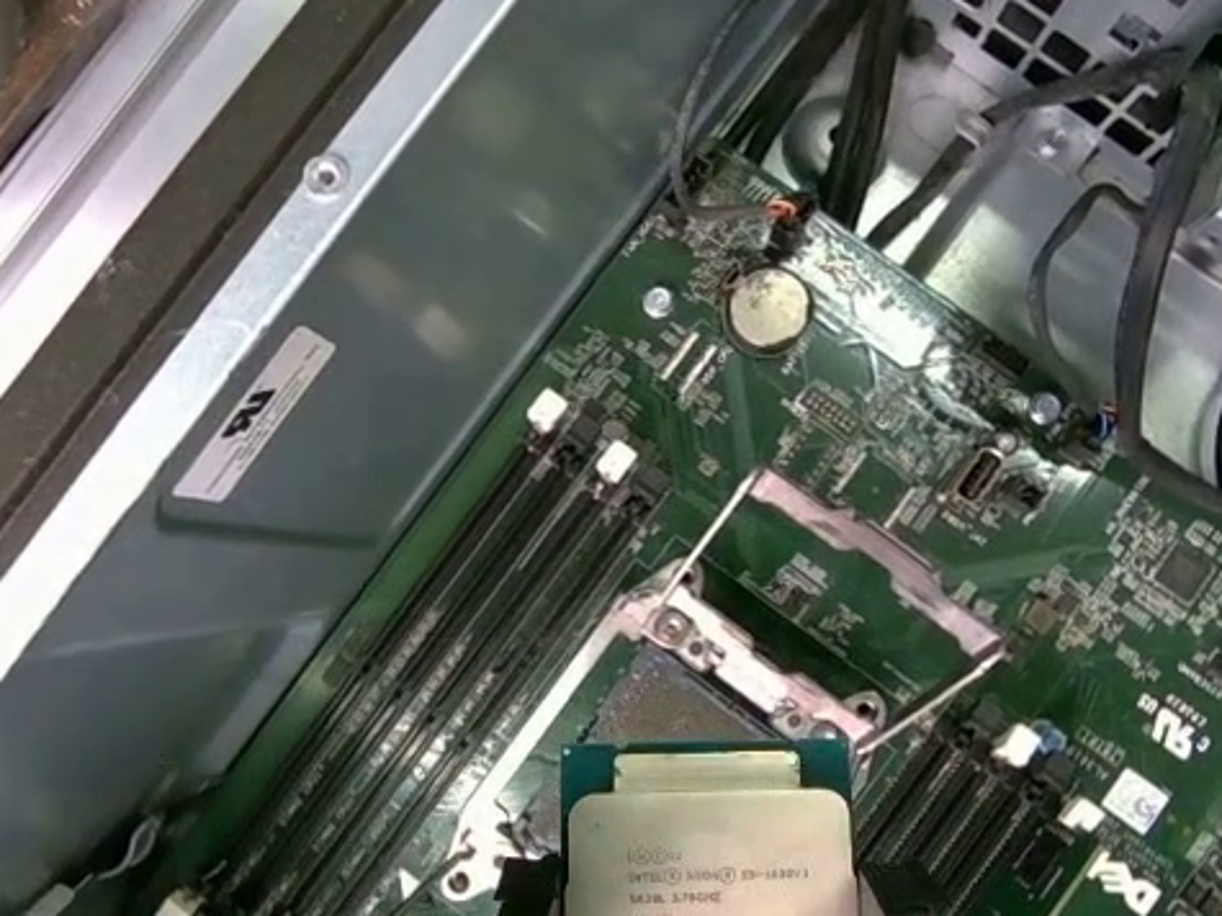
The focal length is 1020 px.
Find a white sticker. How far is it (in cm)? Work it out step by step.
Pixel: (286, 376)
Endpoints: (195, 500), (318, 334)
Size in pixels = sqrt((318 - 195)^2 + (500 - 334)^2) = 207 px
Actual size ≈ 3.0 cm
Distance from the camera = focal length * actual size / size in pixels = 1020 * 3.0 / 207 = 14.8 cm
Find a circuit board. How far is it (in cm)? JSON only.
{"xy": [1174, 690], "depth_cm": 25.1}
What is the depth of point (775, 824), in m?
0.148
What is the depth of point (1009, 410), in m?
0.256
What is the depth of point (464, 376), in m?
0.228
